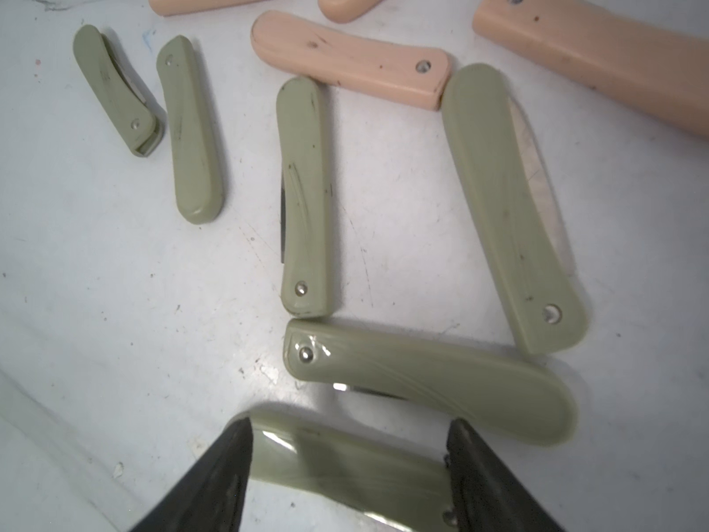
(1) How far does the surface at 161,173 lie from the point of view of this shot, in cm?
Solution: Its depth is about 16.0 cm.
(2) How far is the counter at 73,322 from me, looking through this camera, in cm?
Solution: 16.3 cm.
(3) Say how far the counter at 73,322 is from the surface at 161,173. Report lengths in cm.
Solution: ~9.3 cm
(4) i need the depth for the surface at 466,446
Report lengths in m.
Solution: Close to 0.081 m.
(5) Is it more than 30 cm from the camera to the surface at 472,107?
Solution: no
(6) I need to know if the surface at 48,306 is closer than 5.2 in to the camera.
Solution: no
